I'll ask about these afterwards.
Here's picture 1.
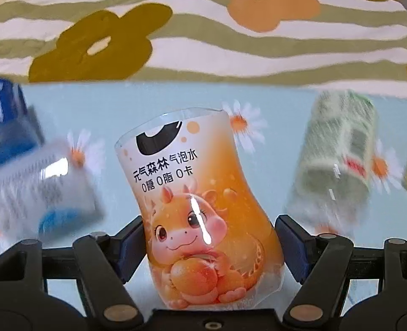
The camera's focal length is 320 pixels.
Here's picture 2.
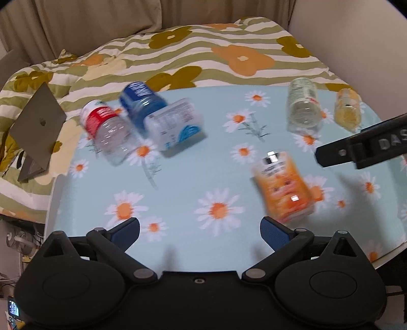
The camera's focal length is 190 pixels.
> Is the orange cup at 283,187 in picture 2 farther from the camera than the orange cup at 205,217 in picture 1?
Yep
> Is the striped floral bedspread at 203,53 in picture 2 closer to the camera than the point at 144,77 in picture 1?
Nope
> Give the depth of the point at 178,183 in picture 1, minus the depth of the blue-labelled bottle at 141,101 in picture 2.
-147 mm
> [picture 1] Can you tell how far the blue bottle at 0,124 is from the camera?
208 mm
